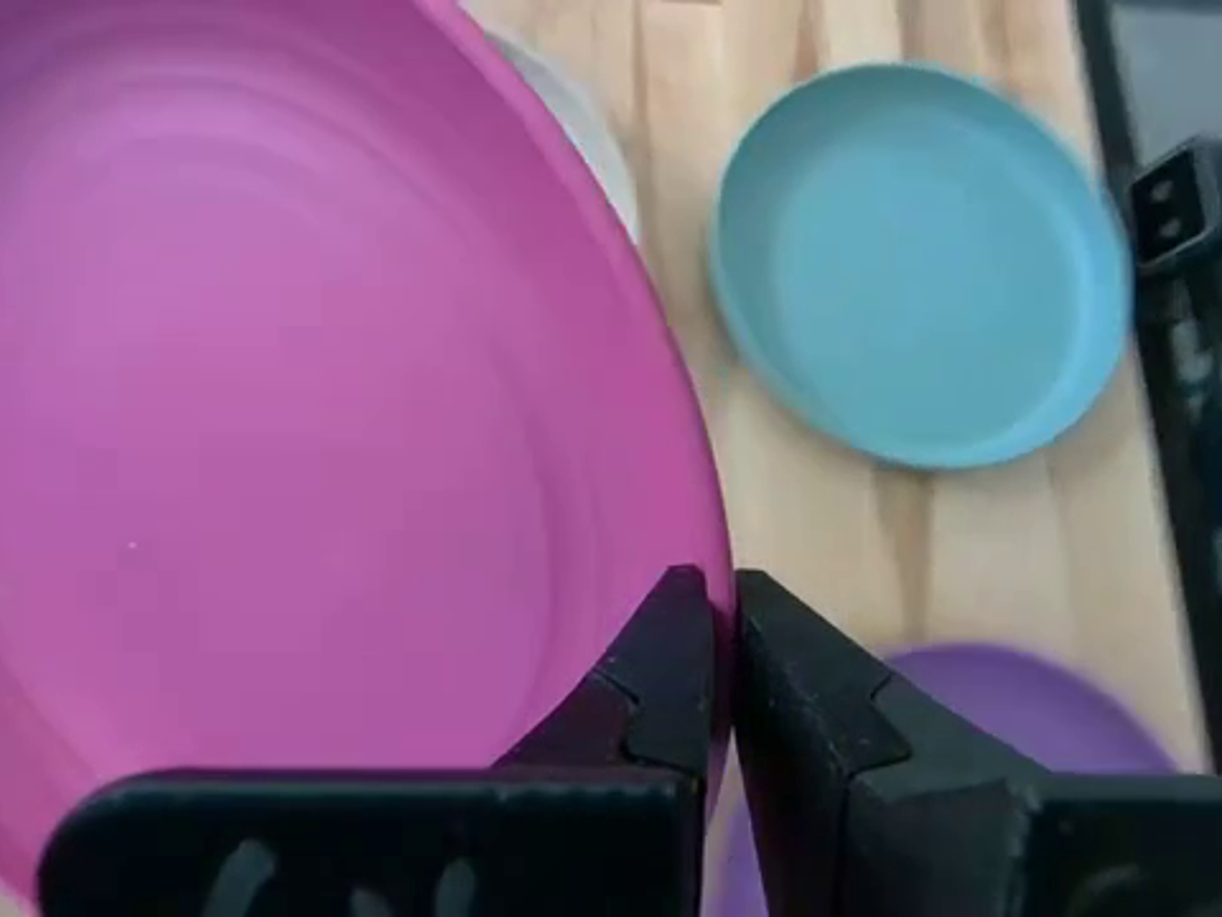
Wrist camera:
Should someone behind the camera, looking the same way, grab the pale pink plate near (276, 469) with their right or left hand if they want to reach across their body?
(A) left (B) right
-> B
Before grasping, the arm should get the purple plate near (1011, 691) into the image centre. Should the camera yaw right or left?
(A) right (B) left
-> A
